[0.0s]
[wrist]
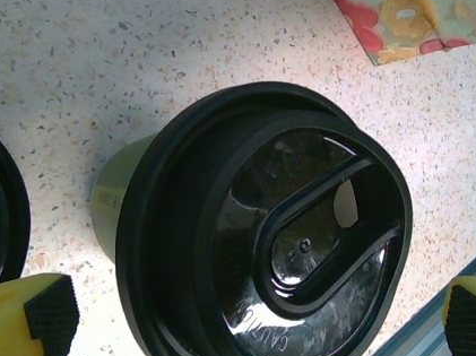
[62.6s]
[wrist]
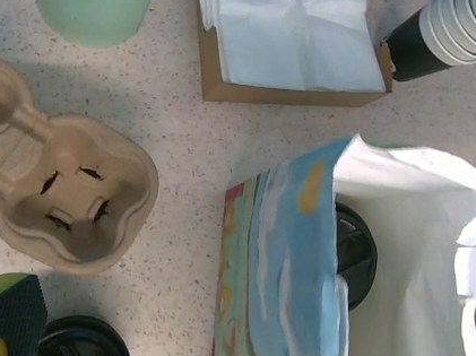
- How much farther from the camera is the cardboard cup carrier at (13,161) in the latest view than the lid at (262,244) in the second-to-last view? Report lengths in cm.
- 19.4 cm
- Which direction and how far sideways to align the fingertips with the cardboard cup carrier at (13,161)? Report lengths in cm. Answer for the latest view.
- 17.0 cm left
